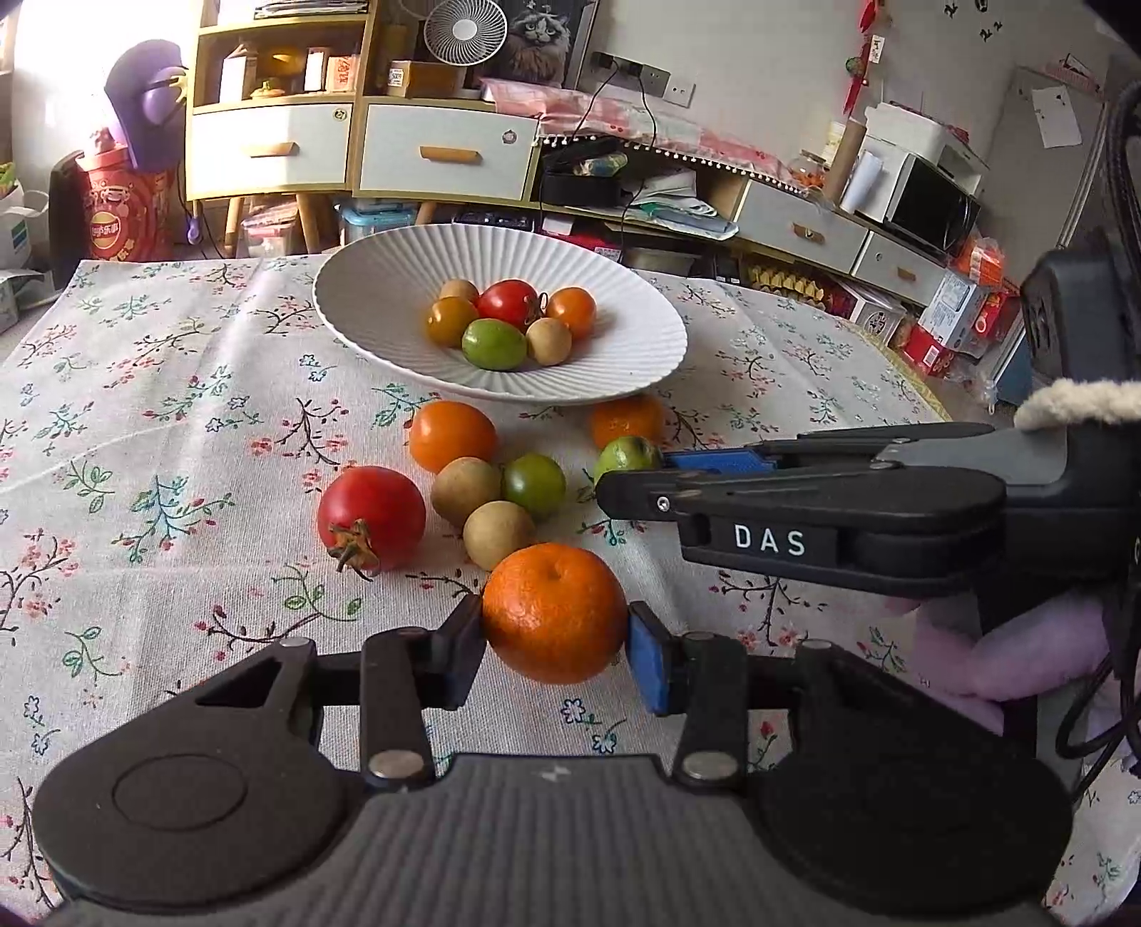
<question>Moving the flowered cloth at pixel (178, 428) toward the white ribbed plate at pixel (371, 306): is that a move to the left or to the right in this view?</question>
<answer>Right</answer>
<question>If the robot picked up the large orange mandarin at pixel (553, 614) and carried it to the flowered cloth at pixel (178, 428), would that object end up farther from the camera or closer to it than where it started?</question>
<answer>Farther</answer>
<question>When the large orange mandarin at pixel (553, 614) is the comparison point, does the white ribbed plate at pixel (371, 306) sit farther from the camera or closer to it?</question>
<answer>Farther</answer>
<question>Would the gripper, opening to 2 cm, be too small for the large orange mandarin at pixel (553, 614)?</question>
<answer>Yep</answer>
